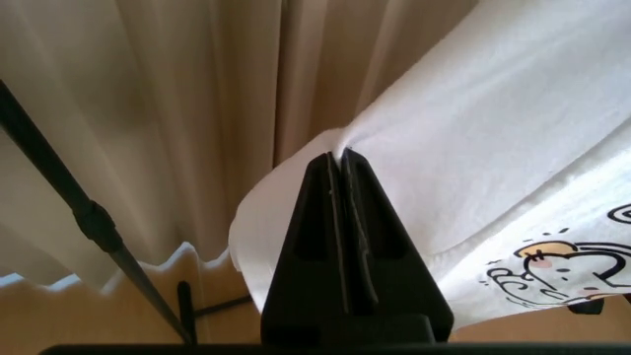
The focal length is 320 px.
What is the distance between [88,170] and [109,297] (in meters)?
0.63

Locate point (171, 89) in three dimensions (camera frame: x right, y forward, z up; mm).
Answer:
(-271, 604, 168)

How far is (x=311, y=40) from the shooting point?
0.63 m

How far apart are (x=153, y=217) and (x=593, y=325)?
5.600 feet

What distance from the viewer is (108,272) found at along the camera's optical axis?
3.676 feet

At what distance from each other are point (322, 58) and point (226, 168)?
1.307 ft

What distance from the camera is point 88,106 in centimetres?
59.1

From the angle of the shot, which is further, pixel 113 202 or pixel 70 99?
pixel 113 202

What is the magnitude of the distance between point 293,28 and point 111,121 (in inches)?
15.90

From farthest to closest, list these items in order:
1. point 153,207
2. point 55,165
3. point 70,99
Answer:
point 153,207 → point 70,99 → point 55,165

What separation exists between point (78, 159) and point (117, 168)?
7.7 centimetres

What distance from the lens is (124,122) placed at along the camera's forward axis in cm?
64.8

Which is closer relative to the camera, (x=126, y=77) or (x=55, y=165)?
(x=55, y=165)

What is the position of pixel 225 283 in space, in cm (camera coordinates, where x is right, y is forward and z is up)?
(-32.9, 118.3, -39.2)

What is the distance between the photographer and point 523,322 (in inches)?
48.39

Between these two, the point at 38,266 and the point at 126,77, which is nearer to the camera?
the point at 126,77

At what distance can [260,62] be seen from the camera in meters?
0.60

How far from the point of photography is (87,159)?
68.6 centimetres

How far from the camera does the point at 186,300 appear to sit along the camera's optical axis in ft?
3.63

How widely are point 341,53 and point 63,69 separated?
1.671ft

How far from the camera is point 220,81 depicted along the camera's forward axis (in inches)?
26.03

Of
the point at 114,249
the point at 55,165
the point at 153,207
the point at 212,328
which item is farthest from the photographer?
the point at 212,328

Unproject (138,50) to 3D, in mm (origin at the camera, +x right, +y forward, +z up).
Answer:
(-297, 538, 216)
